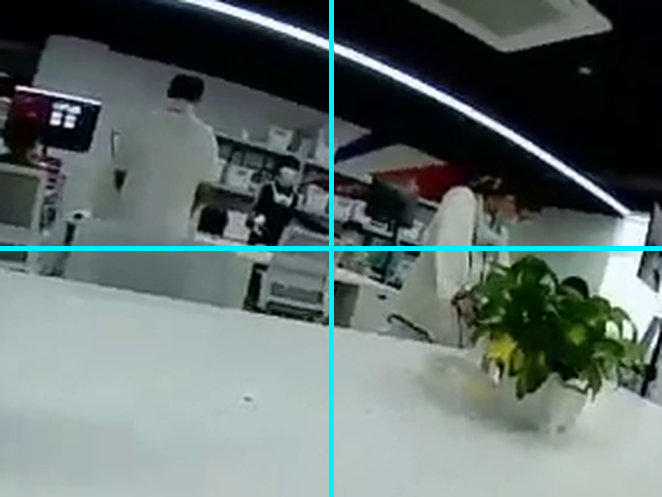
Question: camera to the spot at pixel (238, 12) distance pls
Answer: 3.85 m

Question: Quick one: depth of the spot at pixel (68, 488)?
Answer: 0.33 m

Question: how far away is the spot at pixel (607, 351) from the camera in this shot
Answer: 0.81 m

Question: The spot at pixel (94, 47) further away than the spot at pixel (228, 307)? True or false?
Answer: True

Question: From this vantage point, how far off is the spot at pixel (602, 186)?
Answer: 5.43 m

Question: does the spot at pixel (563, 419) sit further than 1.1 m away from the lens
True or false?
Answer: False

